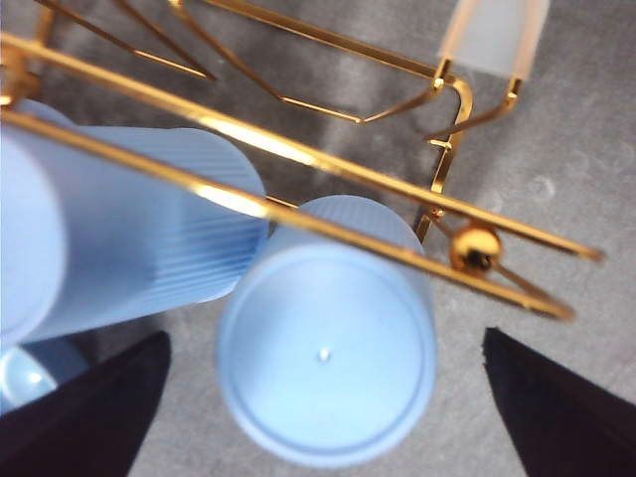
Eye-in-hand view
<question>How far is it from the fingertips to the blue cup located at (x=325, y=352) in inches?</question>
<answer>roughly 0.6 inches</answer>
